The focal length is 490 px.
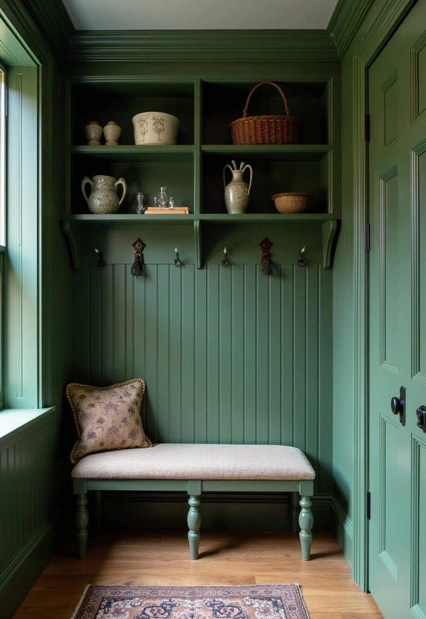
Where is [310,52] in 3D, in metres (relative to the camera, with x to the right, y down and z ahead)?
(0.51, -1.36, 2.59)

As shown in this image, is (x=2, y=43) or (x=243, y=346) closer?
(x=2, y=43)

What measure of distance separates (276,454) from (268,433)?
0.75ft

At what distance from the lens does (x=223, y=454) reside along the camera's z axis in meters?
2.55

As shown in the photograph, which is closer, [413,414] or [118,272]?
[413,414]

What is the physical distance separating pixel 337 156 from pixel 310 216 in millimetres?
349

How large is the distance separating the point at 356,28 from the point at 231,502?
2521 millimetres

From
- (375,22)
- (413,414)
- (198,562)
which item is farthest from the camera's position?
(198,562)

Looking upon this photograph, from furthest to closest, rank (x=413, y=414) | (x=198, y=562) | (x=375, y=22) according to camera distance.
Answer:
(x=198, y=562), (x=375, y=22), (x=413, y=414)

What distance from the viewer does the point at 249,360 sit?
279cm

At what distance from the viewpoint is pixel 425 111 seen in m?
1.62

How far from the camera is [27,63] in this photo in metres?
2.33

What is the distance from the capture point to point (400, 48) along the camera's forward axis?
1.82 m

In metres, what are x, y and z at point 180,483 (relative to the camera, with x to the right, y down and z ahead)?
(-0.16, 0.87, 2.43)

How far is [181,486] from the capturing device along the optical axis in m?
2.44

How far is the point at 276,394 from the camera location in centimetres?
279

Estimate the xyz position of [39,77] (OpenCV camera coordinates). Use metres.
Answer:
(-0.84, -1.12, 2.36)

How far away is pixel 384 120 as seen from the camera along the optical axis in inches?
80.7

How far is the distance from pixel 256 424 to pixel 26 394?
4.11ft

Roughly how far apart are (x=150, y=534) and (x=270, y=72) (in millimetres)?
2603

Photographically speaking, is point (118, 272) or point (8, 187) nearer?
point (8, 187)

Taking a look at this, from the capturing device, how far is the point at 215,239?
2793 mm

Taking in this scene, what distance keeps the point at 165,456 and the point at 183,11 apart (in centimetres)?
220
